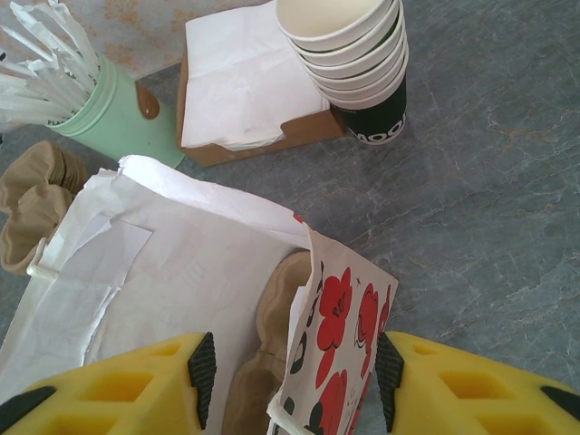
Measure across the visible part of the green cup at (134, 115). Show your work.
Actual size ≈ 10.0 cm
Endpoints: (106, 155), (151, 93)
Size in pixels = √((151 - 106)² + (155 - 93)²) = 77 px
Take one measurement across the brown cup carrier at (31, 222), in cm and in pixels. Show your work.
Actual size ≈ 11.3 cm
Endpoints: (3, 267), (56, 186)
Size in pixels = √((56 - 3)² + (267 - 186)²) = 97 px
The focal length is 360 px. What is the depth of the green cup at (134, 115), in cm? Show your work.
Depth = focal length · actual size / size in pixels = 360 · 10.0 / 77 = 46.8 cm
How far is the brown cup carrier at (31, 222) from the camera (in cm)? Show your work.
Depth = focal length · actual size / size in pixels = 360 · 11.3 / 97 = 41.9 cm
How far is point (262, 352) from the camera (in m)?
0.339
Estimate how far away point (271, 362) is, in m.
0.336
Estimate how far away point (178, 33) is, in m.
0.566
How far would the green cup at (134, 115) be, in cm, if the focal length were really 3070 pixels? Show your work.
Depth = focal length · actual size / size in pixels = 3070 · 10.0 / 77 = 398.7 cm
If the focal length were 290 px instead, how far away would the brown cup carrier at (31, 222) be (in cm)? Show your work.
Depth = focal length · actual size / size in pixels = 290 · 11.3 / 97 = 33.8 cm
